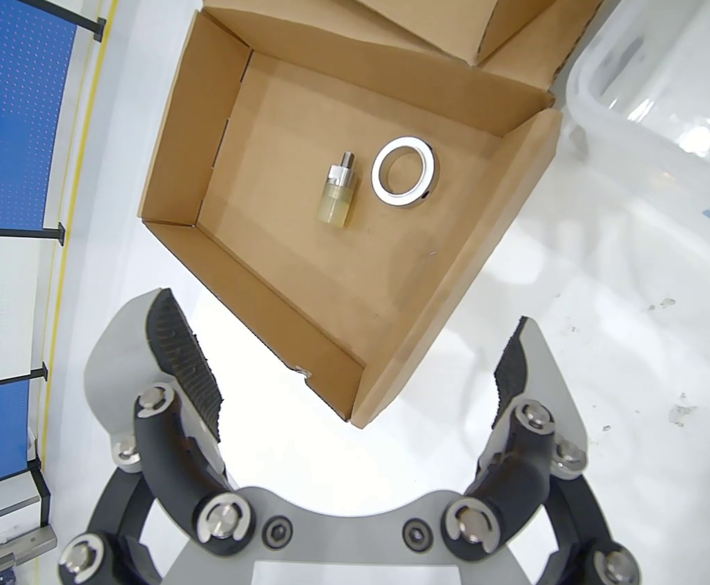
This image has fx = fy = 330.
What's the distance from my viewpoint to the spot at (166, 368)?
about 3.4 in

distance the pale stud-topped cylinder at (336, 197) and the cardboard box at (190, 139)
about 7.4 in

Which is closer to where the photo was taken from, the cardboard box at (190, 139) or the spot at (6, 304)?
the cardboard box at (190, 139)

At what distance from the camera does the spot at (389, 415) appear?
about 11.1 in

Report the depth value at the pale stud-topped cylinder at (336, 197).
about 10.6 in

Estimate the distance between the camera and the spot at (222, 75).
about 12.8 in

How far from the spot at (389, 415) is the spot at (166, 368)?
about 9.0 in

